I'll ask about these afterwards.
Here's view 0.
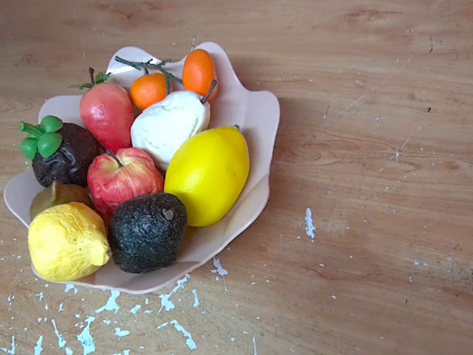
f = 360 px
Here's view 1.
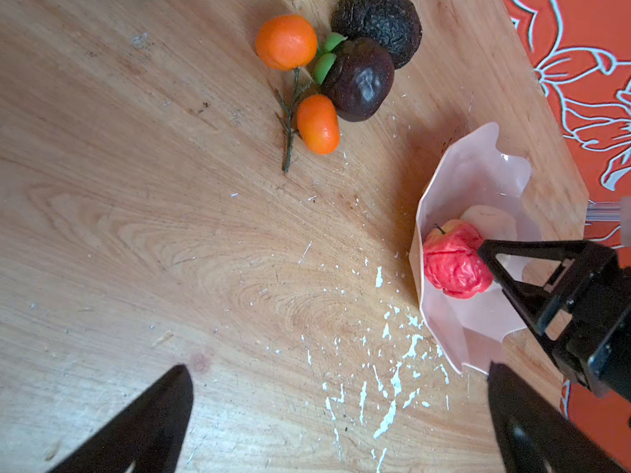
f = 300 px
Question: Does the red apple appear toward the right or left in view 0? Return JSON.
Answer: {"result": "left"}

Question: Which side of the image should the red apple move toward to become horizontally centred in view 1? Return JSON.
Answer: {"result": "left"}

